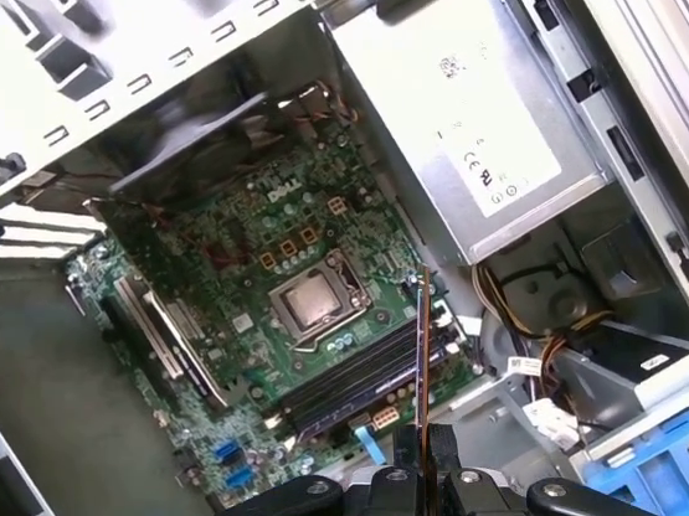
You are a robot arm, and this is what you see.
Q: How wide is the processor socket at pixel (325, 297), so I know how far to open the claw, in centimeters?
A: 6.7 cm
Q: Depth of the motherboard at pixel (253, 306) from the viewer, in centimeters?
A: 38.1 cm
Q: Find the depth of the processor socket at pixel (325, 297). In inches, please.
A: 14.8 in
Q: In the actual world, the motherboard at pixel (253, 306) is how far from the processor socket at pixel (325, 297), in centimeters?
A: 5.7 cm
